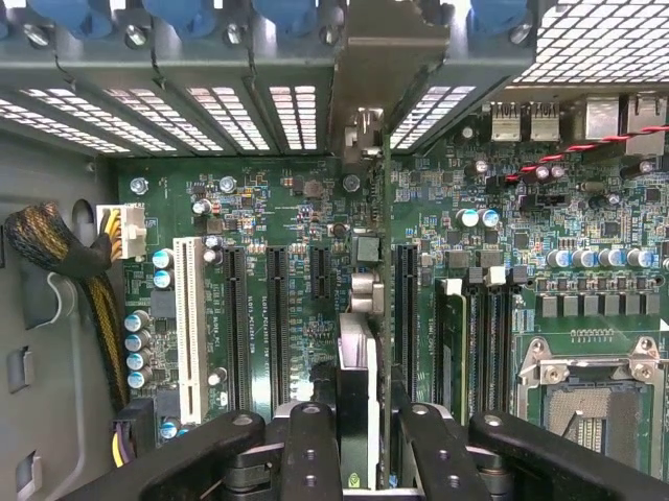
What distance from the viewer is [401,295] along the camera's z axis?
19.7 cm

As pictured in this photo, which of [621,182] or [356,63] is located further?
[621,182]

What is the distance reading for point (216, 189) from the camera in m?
0.195

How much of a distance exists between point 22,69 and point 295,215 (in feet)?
0.398

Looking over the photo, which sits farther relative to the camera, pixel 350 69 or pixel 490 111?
pixel 490 111

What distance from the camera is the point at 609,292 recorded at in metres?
0.204

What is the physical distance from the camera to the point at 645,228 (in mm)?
203

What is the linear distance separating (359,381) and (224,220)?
11.0 cm

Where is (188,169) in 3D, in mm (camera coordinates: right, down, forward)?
(-68, -41, 194)

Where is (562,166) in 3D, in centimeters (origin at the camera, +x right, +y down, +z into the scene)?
(11.1, -4.3, 19.8)

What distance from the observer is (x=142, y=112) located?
121mm

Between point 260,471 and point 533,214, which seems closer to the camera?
point 260,471

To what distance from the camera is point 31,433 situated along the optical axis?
0.144 meters

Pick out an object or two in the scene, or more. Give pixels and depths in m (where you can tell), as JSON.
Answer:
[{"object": "memory stick", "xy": [453, 334], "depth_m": 0.182}, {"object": "processor socket", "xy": [602, 402], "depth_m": 0.206}, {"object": "motherboard", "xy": [303, 209], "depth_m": 0.197}, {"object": "gpu", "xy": [356, 360]}]

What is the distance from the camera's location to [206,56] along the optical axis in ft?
0.283

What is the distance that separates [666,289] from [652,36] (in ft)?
0.453

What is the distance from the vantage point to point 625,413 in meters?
0.207

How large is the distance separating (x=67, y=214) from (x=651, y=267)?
0.890ft
